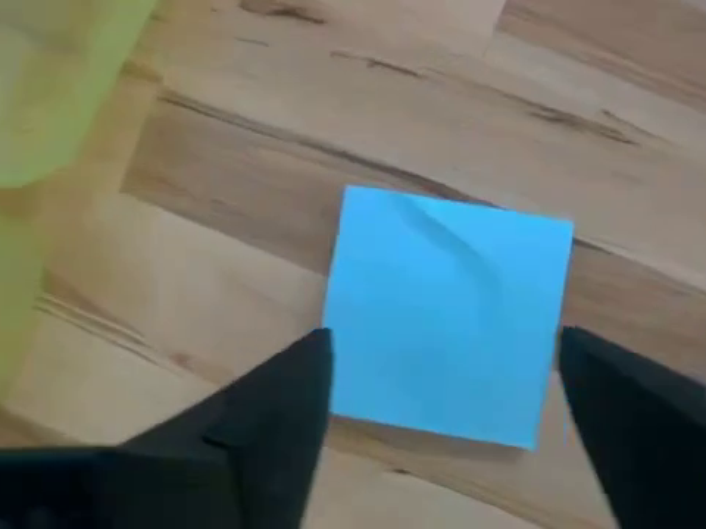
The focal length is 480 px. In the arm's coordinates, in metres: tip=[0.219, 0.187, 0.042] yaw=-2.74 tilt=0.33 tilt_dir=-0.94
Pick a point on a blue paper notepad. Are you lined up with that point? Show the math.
Blue paper notepad: at (446, 287)
Spot straight below the gripper: (453, 315)
Gap right in the picture ≈ -0.001 m
Gap up in the picture ≈ 0.009 m
Picture right, in the arm's axes = (cos(yaw), sin(yaw)) = (cos(-2.74), sin(-2.74)) = (-0.920, -0.391)
Picture up, in the arm's axes = (-sin(yaw), cos(yaw)) = (0.391, -0.920)
Move = gap right * picture right + gap up * picture up = -0.001 * (-0.920, -0.391) + 0.009 * (0.391, -0.920) = (0.004, -0.008) m
Goal = tip + move = (0.219, 0.187) + (0.004, -0.008) = (0.223, 0.179) m
Distance to move = sqrt(0.004^2 + (-0.008)^2) = 0.009 m
Lined up (within 0.02 m)? 0.009 < 0.02, so yes
